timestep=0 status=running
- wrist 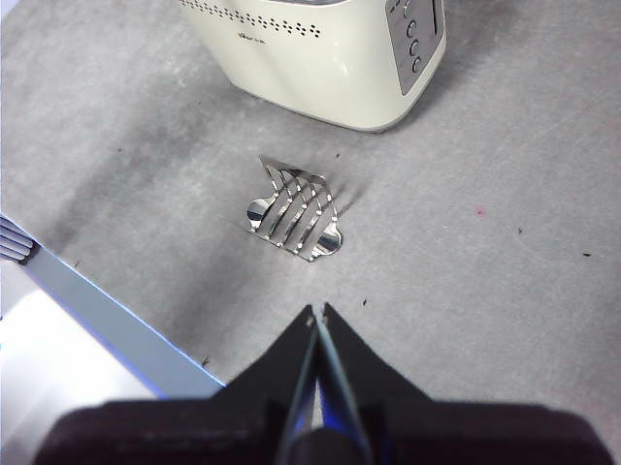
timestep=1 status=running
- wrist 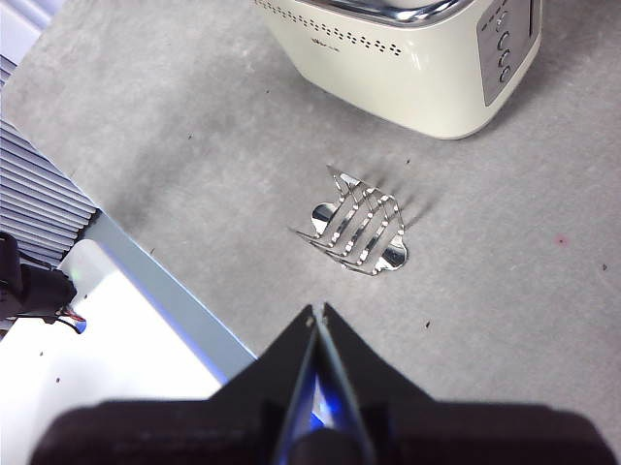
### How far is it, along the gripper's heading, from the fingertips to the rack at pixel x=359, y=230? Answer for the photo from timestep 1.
0.310 m

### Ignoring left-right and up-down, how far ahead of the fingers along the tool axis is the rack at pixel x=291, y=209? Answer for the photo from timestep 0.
0.331 m

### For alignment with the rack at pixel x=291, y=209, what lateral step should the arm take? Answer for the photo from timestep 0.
left by 0.028 m

